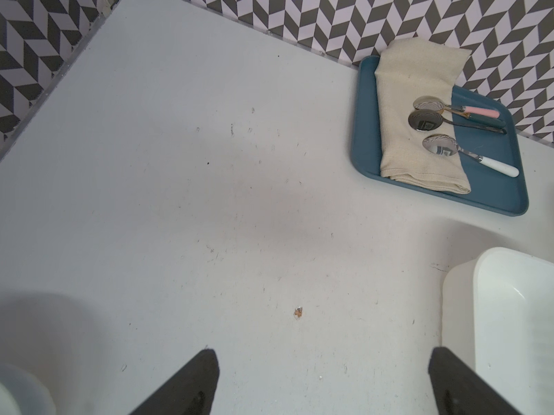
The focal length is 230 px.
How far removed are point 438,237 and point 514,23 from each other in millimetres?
321

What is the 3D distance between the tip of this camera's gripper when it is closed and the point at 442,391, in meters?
0.05

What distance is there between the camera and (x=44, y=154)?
0.974 ft

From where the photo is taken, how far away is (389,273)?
0.941 ft

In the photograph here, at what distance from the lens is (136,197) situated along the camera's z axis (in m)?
0.29

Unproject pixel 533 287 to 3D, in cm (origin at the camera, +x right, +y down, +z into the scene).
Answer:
(35.9, 10.4, 28.1)

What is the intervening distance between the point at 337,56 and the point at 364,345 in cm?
43.6

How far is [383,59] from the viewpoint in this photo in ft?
1.24

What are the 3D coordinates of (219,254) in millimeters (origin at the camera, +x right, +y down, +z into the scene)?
(-64, 51, 276)

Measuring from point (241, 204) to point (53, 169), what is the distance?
20.7 cm

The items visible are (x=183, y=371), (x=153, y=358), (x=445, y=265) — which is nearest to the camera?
(x=183, y=371)

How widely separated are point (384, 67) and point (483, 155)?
227 millimetres

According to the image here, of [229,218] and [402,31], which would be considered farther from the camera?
[402,31]

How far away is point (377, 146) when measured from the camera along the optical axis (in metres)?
0.35

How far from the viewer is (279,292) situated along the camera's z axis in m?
0.27

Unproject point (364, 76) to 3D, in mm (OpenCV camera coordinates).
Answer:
(153, -213, 394)

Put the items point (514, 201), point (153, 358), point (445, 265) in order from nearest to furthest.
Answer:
point (153, 358) < point (445, 265) < point (514, 201)

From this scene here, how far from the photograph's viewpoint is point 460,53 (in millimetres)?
349

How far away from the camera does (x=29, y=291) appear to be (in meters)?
0.25

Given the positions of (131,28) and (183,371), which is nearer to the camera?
(183,371)

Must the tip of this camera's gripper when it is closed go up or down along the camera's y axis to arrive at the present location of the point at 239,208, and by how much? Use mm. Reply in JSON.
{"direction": "up", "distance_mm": 52}

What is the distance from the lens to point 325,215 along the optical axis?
1.001ft

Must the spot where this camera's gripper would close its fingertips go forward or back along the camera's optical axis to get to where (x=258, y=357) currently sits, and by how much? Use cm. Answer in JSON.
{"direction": "forward", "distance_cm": 15.0}

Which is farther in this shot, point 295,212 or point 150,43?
point 150,43

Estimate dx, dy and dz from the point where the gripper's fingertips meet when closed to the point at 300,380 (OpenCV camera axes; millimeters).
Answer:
(14, 118, 146)

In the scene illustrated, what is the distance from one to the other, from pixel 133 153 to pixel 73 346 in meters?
0.20

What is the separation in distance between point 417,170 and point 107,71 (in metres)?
0.45
